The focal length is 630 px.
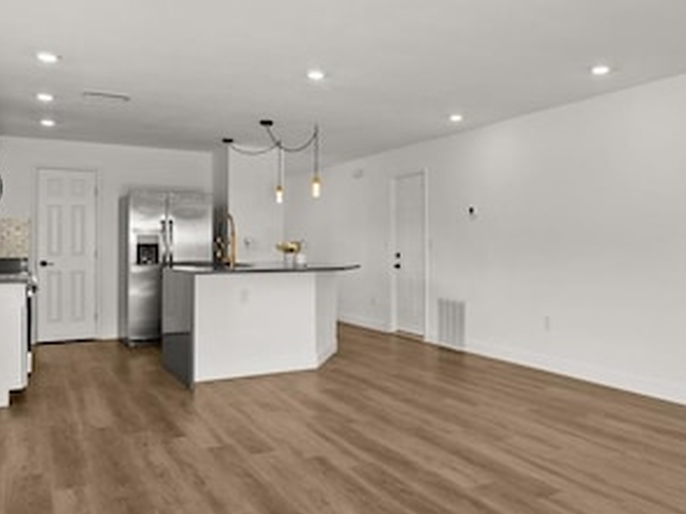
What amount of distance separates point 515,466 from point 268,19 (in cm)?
302

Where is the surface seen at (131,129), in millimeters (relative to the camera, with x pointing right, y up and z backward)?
(-2395, 1503, -7645)

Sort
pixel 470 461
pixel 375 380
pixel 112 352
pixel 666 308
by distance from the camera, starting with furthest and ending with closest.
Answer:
pixel 112 352
pixel 375 380
pixel 666 308
pixel 470 461

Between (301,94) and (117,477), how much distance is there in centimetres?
347

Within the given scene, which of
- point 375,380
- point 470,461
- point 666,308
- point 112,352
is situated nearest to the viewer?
point 470,461

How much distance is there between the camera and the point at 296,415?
481 cm

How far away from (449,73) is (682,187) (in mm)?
2088

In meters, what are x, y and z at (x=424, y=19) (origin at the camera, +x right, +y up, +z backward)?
(0.51, 1.44, -3.74)

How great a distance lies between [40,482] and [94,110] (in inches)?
161

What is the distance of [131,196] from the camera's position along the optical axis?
8225 millimetres

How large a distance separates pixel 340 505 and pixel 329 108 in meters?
4.13

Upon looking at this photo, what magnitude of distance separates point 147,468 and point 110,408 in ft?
5.16

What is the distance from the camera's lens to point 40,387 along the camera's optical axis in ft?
19.8

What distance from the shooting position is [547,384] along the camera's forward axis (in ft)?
18.2

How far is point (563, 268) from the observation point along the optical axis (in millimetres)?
5906

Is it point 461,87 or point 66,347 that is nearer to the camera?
point 461,87

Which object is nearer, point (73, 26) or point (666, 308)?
point (73, 26)

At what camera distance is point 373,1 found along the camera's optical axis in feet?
11.4

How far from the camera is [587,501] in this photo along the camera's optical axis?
306cm

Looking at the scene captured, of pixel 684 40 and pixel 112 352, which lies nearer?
pixel 684 40

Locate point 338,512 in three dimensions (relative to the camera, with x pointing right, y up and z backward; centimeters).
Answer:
(0, -121, -307)

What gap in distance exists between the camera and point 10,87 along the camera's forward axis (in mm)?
5763

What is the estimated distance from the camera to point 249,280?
616 cm
